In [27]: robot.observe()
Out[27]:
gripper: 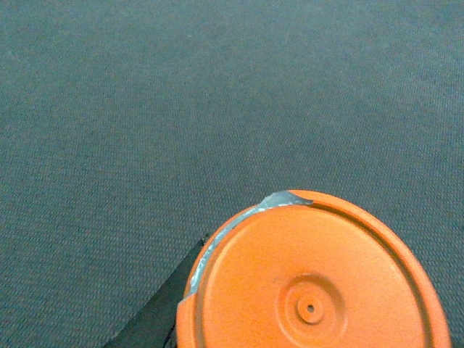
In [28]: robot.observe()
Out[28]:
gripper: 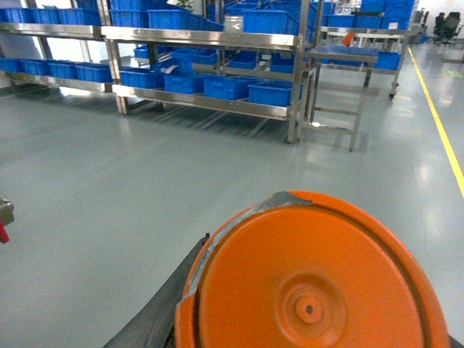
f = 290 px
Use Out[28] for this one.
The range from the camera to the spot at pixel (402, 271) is 7.3 cm.
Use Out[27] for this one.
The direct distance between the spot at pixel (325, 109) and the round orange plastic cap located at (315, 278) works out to 15.2 cm.
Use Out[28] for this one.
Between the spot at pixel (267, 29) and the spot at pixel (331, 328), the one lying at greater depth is the spot at pixel (267, 29).
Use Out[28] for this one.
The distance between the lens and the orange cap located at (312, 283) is 8.0 cm.
